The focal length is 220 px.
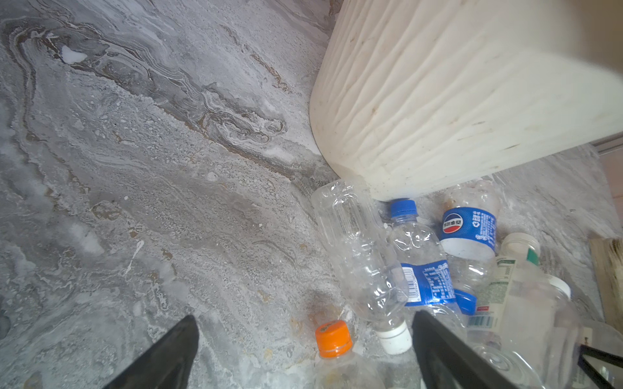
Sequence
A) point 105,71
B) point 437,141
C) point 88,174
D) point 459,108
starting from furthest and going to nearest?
point 105,71 → point 88,174 → point 437,141 → point 459,108

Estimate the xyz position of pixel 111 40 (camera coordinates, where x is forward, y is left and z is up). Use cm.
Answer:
(24.0, 21.2, 16.5)

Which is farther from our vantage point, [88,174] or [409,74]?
[88,174]

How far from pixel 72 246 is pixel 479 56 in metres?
0.314

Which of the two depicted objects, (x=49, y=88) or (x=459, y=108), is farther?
(x=49, y=88)

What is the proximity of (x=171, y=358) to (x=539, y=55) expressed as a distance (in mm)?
196

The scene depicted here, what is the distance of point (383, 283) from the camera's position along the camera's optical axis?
0.197m

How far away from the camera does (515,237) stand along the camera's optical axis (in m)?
0.323

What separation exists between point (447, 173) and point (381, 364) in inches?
7.79

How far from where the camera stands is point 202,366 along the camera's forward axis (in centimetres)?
18.7

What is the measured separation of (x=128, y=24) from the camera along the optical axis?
9.86 inches

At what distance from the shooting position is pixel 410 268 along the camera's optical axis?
24.1 cm

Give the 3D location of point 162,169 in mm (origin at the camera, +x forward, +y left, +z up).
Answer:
(220, 144, 30)

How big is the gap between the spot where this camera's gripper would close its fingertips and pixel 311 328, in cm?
14.8

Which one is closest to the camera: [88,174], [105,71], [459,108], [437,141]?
[459,108]

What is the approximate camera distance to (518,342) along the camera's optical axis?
0.211 m

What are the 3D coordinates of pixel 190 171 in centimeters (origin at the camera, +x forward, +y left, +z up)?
(22.8, 11.9, 2.9)

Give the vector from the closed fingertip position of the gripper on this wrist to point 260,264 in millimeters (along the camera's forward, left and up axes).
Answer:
(130, 45, -10)

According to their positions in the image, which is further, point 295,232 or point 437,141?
point 295,232

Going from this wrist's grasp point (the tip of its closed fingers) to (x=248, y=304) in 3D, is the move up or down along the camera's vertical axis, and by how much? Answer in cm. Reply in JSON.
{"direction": "down", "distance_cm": 4.3}

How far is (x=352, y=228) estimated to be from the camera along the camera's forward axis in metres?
0.206

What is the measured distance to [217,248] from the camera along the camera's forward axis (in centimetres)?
21.6

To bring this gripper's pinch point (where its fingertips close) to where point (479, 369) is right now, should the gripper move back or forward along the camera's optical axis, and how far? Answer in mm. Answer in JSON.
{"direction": "back", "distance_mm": 31}

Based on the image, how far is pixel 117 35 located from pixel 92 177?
15.9cm

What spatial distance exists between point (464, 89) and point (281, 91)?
219mm

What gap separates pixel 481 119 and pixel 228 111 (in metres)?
0.242

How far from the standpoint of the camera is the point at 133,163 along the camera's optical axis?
0.213 meters
